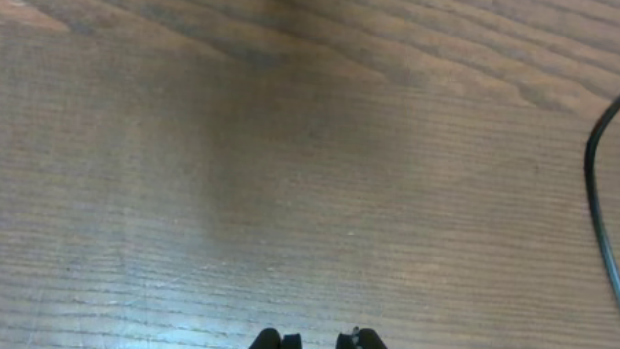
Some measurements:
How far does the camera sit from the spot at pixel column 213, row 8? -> about 230 millimetres
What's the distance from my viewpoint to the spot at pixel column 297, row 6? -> about 238 millimetres
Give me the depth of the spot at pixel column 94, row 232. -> about 211 millimetres
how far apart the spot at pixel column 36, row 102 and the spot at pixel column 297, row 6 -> about 135 millimetres
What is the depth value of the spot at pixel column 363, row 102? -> about 240 millimetres
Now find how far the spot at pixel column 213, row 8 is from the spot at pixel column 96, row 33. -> about 57 millimetres
